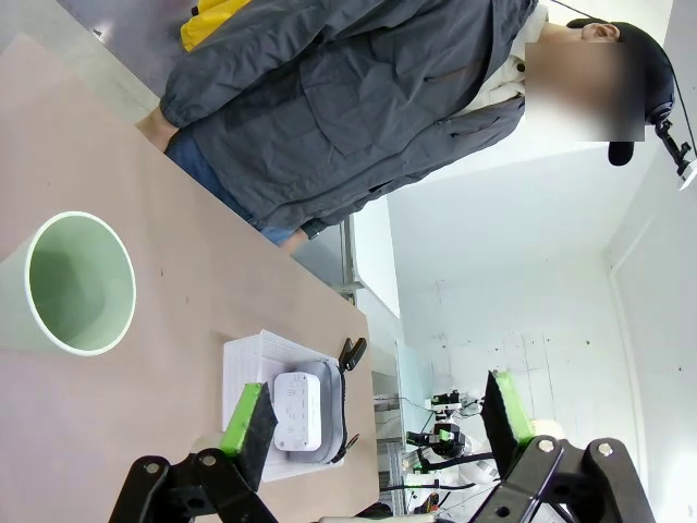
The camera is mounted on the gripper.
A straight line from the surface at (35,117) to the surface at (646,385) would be 373.9 cm long.
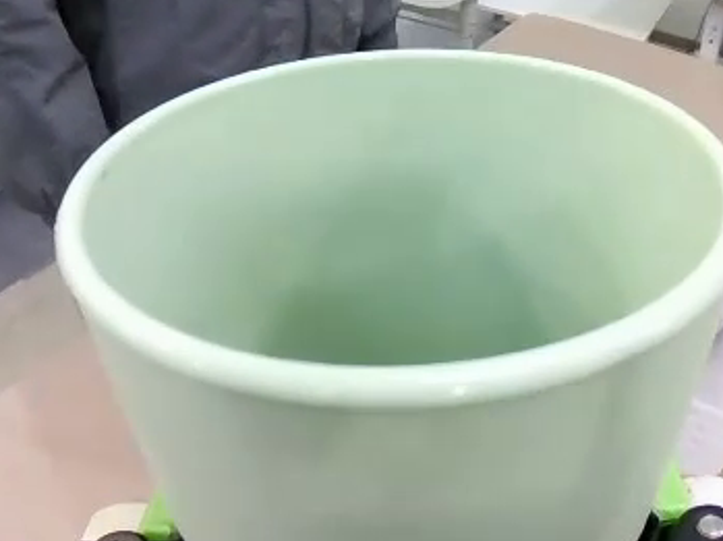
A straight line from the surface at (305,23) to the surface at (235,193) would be 58.2 cm long.
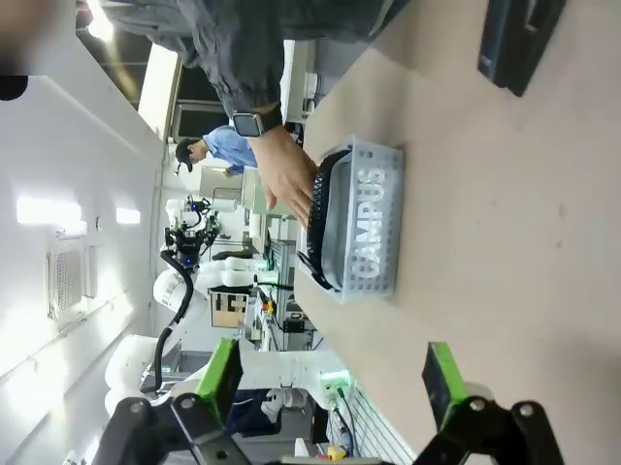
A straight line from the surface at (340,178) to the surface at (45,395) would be 277.9 cm long.
